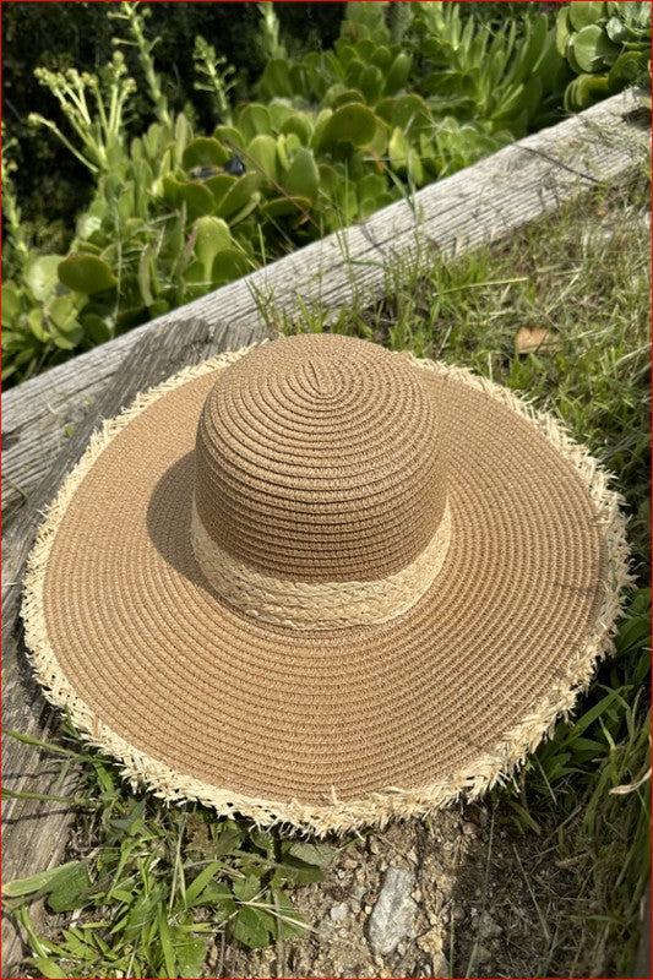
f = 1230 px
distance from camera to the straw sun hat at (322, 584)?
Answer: Roughly 33.3 in
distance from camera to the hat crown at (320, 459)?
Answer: Roughly 32.2 in
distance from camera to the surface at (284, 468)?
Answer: Roughly 32.2 in
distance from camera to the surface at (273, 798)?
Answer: Roughly 32.3 in
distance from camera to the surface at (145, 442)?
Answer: Roughly 40.6 in
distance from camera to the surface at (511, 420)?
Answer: Roughly 40.5 in
